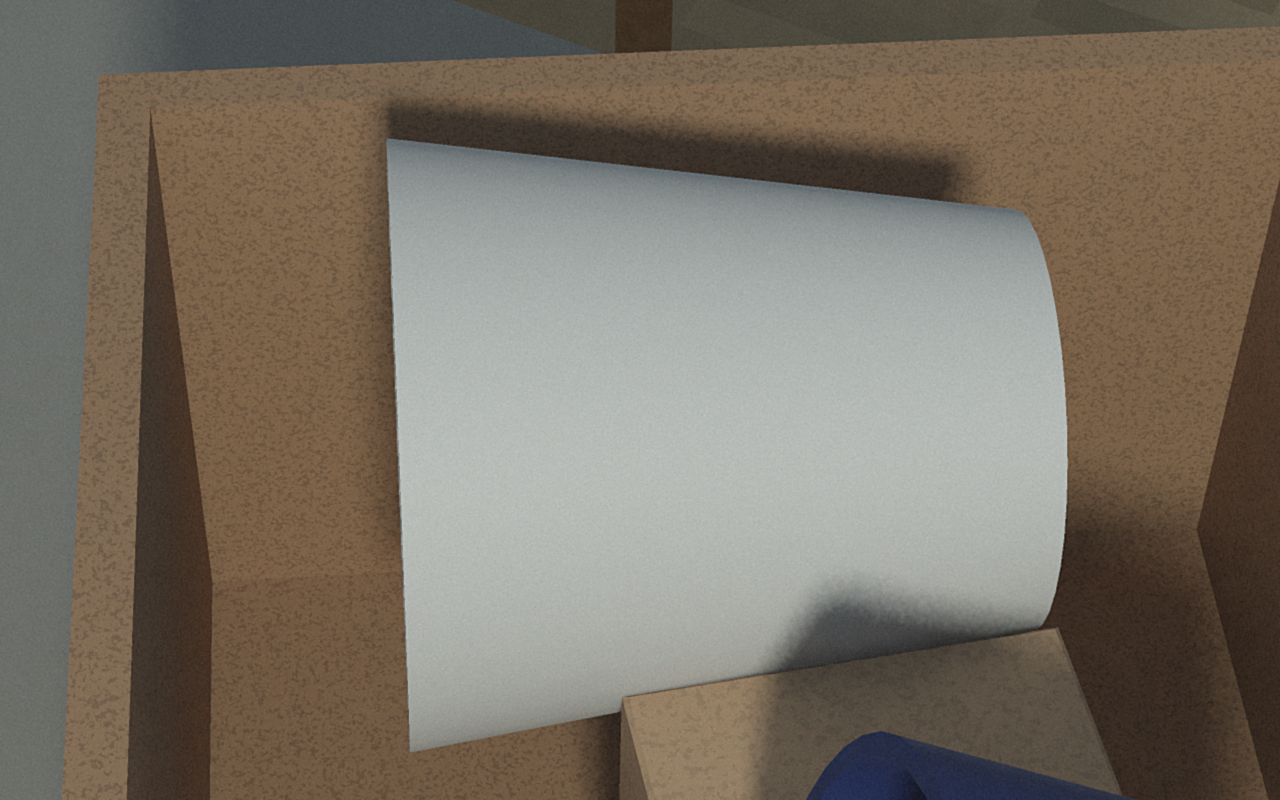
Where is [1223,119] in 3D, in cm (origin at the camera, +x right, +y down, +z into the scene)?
(9.5, -4.6, 50.2)

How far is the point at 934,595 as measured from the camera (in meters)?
0.430

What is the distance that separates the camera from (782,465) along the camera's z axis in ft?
1.365

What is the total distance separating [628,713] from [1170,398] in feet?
0.525

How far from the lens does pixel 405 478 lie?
0.404 metres

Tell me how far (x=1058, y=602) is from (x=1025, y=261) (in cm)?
14.8

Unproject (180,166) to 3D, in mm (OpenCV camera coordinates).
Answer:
(-73, -37, 491)

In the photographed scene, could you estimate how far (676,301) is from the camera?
417mm

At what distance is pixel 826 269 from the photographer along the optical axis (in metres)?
0.425

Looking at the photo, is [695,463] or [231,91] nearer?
[695,463]

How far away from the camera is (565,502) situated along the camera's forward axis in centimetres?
41.0

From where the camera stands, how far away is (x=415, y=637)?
412 millimetres

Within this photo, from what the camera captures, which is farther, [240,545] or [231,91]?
[240,545]

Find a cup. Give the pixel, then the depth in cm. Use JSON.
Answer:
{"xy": [705, 431], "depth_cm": 41.3}

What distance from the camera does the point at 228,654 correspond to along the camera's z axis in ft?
1.826

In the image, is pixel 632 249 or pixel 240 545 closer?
pixel 632 249

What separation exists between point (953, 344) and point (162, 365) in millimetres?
131

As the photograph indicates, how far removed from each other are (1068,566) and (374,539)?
0.128m
